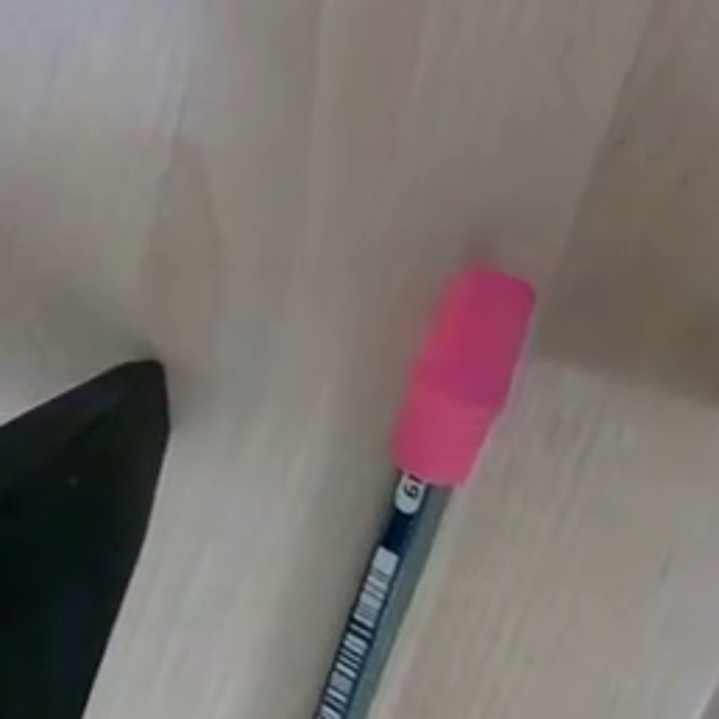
Imagine sliding the dark pencil at (385, 572) to where the pink eraser at (466, 372) is: how far left/right, up/down and forward/back does it go, by the camera's axes? Use centimetres.
Answer:
right 0.9 cm, then up 2.8 cm, then back 1.1 cm
is a 2.6 cm opening between the fingers too small for the pink eraser? Yes or no?
Answer:
no
